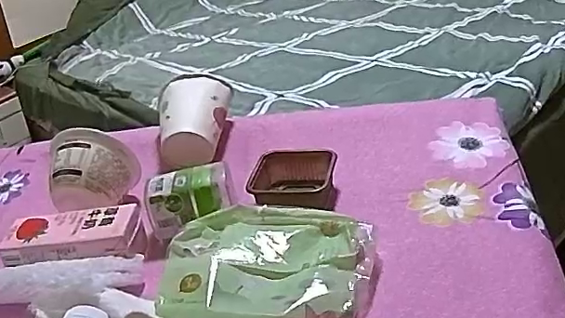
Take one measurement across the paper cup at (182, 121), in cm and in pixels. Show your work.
Actual size ≈ 6.7 cm
Opposite edges: (159, 121), (226, 121)
Size in pixels = 226 - 159 = 67 px
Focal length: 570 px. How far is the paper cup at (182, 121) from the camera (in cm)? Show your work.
Depth = focal length × actual size / size in pixels = 570 × 6.7 / 67 = 57.0 cm
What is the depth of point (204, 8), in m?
2.195
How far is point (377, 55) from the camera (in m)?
1.391
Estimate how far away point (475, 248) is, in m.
0.413
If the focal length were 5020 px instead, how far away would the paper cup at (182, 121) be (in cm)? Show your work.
Depth = focal length × actual size / size in pixels = 5020 × 6.7 / 67 = 502.0 cm
